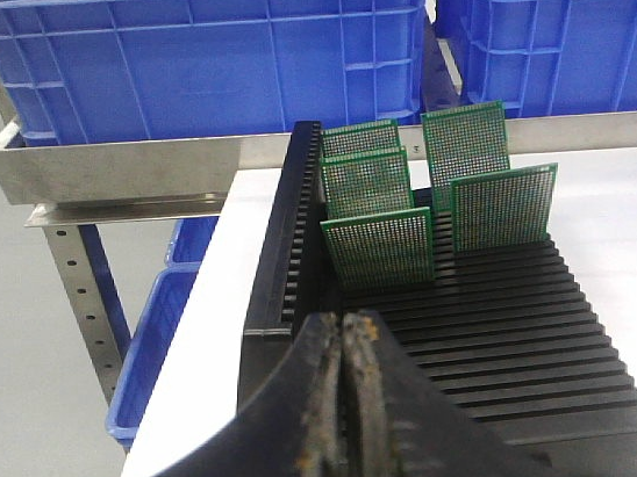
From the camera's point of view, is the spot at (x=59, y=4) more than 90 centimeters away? No
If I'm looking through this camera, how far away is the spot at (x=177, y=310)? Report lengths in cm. 93.4 centimeters
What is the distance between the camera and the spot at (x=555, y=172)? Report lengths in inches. 13.1 inches
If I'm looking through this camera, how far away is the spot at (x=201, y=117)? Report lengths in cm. 56.3 centimeters
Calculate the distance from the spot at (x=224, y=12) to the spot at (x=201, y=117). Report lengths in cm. 10.9 centimeters
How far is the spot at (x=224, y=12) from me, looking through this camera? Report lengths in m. 0.495 meters
